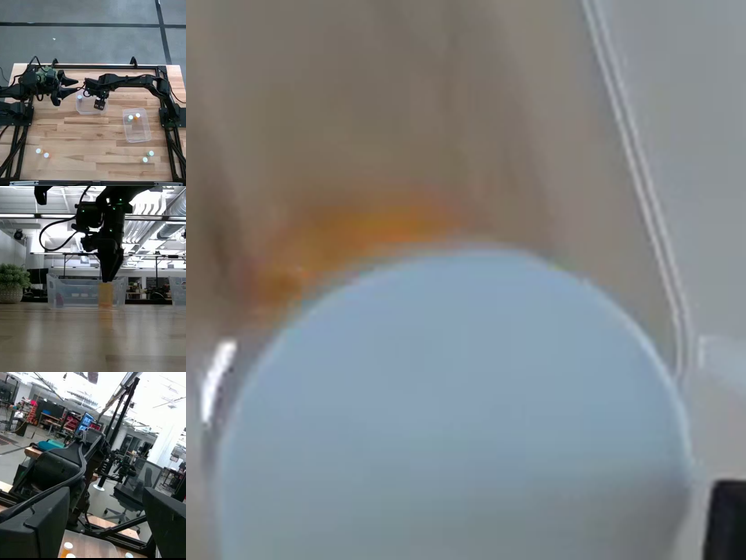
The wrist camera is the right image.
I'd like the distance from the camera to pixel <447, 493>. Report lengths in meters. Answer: About 0.093 m.
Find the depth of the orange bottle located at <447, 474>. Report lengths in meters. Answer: About 0.093 m.
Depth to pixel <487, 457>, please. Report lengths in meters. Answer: About 0.094 m.
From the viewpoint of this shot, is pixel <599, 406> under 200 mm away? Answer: Yep.
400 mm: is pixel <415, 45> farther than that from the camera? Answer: Nope.
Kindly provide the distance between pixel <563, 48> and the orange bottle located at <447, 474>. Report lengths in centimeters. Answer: About 9.3 cm.
